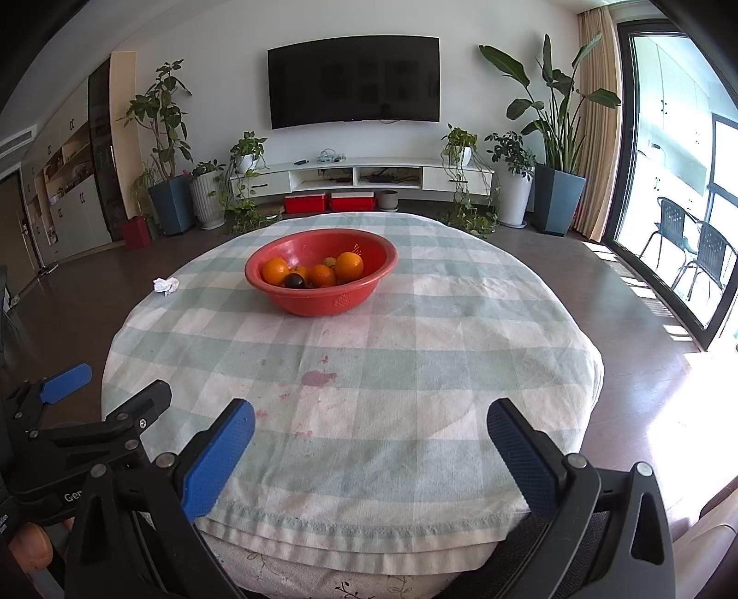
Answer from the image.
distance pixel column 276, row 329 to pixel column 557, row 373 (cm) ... 32.6
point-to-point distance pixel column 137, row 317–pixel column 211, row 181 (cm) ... 210.2
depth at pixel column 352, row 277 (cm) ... 36.2
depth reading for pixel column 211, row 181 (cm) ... 185.4
